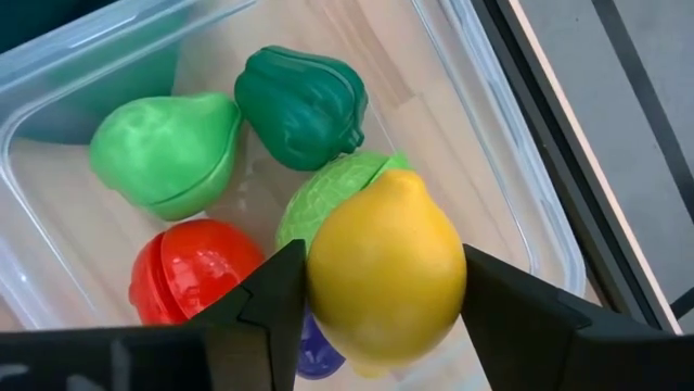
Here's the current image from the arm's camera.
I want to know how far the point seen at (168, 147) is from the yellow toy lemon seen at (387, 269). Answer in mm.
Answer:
92 millimetres
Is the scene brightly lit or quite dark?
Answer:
Fairly bright and evenly lit
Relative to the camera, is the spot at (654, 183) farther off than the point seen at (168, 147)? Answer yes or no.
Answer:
yes
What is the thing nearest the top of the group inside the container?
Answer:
A dark green toy pepper
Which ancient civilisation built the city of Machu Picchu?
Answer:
The Inca built Machu Picchu in the 15th century.
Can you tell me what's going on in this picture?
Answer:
A dark gripper holds a yellow toy lemon above a clear plastic container with other colourful toy fruits and vegetables in it.
